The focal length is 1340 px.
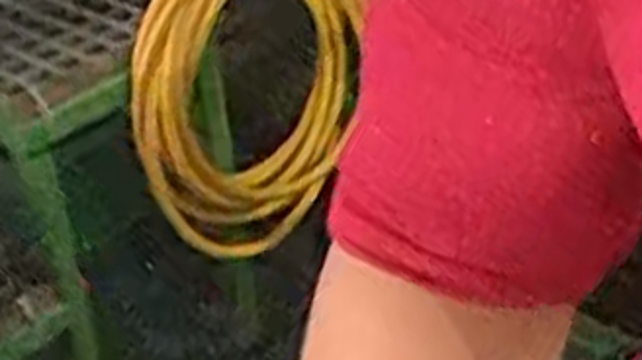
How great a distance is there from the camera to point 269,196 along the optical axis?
1773 millimetres

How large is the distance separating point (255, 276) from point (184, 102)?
10.73 inches

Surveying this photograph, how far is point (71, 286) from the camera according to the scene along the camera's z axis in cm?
159.5

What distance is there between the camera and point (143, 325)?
64.32 inches

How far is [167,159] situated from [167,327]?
21.3cm

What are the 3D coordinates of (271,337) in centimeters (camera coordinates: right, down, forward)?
(-6.5, 20.4, 173.0)

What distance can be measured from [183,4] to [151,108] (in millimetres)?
129

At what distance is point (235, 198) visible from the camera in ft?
5.648

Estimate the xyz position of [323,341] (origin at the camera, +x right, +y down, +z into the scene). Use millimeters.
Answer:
(1, 48, 399)

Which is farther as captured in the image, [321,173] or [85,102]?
[321,173]

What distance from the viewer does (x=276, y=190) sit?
1.784m

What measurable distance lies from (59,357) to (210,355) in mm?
211

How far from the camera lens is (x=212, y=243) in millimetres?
1689

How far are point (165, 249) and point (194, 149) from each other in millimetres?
130

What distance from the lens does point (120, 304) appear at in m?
1.619

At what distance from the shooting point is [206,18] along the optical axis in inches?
63.45

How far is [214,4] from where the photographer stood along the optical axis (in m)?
1.604

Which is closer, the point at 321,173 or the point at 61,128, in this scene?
the point at 61,128

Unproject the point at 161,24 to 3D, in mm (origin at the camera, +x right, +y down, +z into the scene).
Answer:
(-188, -183, 1582)

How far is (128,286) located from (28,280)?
122mm
